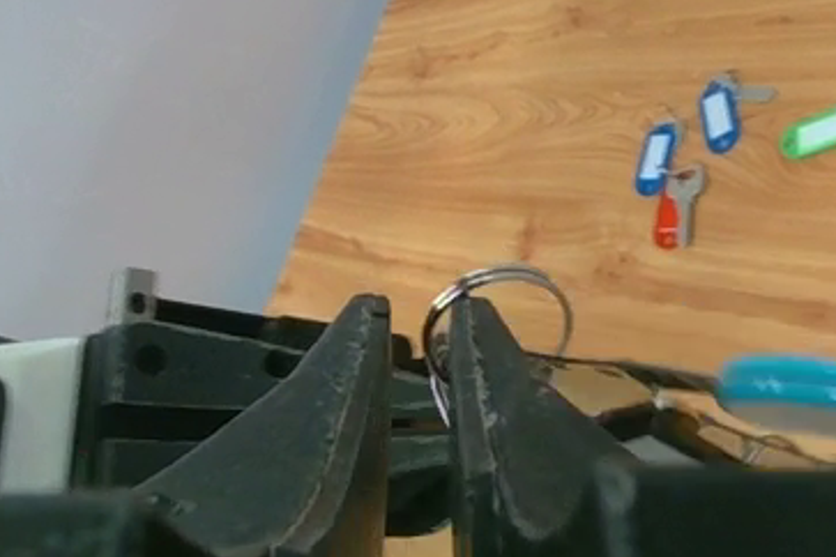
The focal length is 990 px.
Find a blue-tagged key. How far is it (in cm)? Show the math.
Position in the image: (662, 139)
Edge pixels: (644, 193), (667, 119)
Span in the image = √((667 - 644)² + (193 - 119)²) = 77 px
True span ≈ 5.0 cm
Depth = focal length · true span / span in the image = 990 · 5.0 / 77 = 64.3 cm
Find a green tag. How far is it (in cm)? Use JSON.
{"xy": [832, 127], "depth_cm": 53.3}
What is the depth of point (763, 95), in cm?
58.3
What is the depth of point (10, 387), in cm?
24.3
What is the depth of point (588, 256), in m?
0.642
